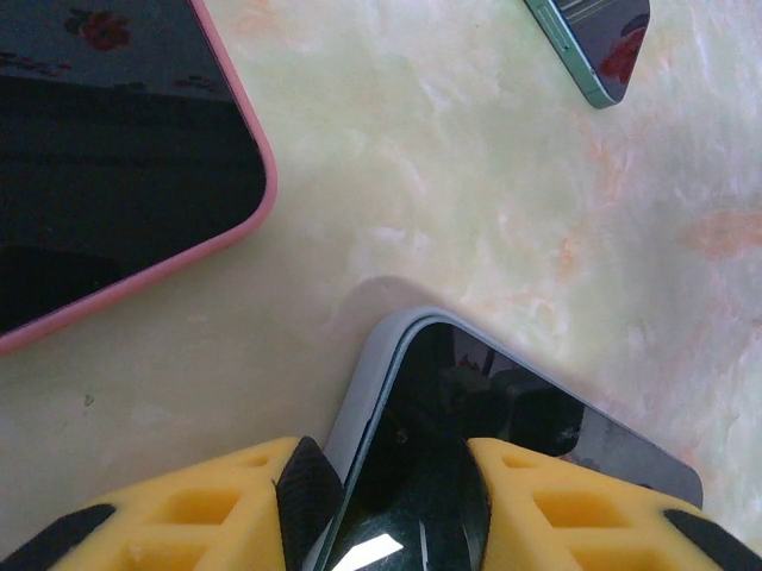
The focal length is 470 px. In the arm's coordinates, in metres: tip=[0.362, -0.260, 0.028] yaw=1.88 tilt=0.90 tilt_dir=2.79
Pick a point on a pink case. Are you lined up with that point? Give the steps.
Pink case: pixel (56, 320)
Where the gripper would land if it went straight down: (375, 428)
Gap right in the image ≈ -0.057 m
Gap up in the image ≈ 0.019 m
Image right, in the arm's axes = (cos(yaw), sin(yaw)) = (cos(1.88), sin(1.88)) = (-0.304, 0.953)
Image up, in the arm's axes = (-sin(yaw), cos(yaw)) = (-0.953, -0.304)
Move = gap right × image right + gap up × image up = -0.057 × (-0.304, 0.953) + 0.019 × (-0.953, -0.304) = (-0.001, -0.060) m
Goal = tip + move = (0.362, -0.260) + (-0.001, -0.060) = (0.361, -0.320) m
Length of the move = √((-0.001)² + (-0.060)²) = 0.060 m
Lined up (within 0.02 m)? 0.060 ≥ 0.02, so no
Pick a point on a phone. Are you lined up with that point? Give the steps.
Phone: pixel (597, 36)
Where the gripper would land if it went straight down: (375, 428)
Gap right in the image ≈ 0.097 m
Gap up in the image ≈ 0.134 m
Image right, in the arm's axes = (cos(yaw), sin(yaw)) = (cos(1.88), sin(1.88)) = (-0.304, 0.953)
Image up, in the arm's axes = (-sin(yaw), cos(yaw)) = (-0.953, -0.304)
Move = gap right × image right + gap up × image up = 0.097 × (-0.304, 0.953) + 0.134 × (-0.953, -0.304) = (-0.157, 0.052) m
Goal = tip + move = (0.362, -0.260) + (-0.157, 0.052) = (0.205, -0.208) m
Length of the move = √((-0.157)² + 0.052²) = 0.165 m
Lined up (within 0.02 m)? 0.165 ≥ 0.02, so no
